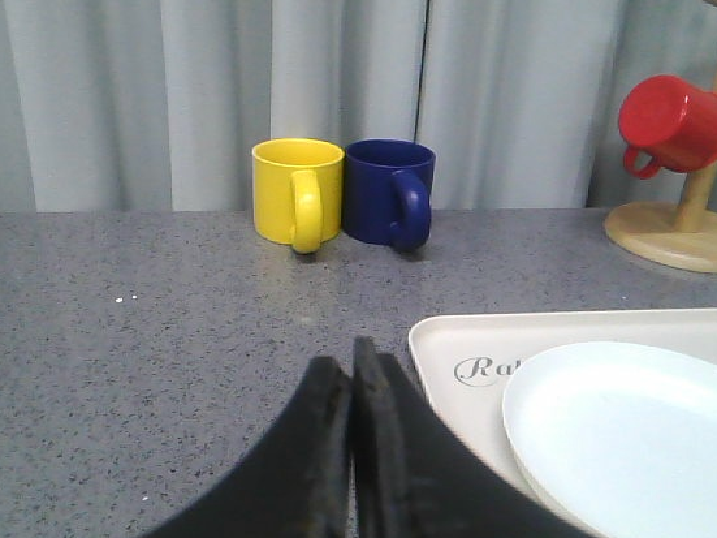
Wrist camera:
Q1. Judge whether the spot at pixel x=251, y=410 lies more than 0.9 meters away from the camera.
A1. no

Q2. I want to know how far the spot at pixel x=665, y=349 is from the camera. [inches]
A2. 17.2

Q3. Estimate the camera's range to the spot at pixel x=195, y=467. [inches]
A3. 14.0

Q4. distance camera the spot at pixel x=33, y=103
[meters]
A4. 0.608

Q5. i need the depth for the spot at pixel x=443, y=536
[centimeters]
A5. 6.4

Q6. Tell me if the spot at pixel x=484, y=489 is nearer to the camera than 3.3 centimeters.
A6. no

